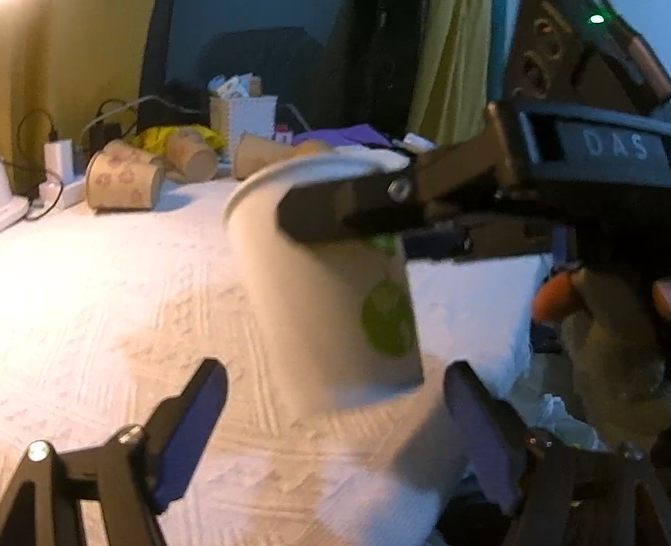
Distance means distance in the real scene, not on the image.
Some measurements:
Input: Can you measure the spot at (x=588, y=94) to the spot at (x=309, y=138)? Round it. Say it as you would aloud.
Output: twenty-three inches
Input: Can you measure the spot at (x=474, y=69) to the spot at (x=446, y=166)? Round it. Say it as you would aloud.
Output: fifty inches
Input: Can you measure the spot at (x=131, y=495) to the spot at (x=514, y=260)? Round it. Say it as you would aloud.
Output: sixteen inches
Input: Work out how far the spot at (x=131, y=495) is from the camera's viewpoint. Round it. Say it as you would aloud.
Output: two inches
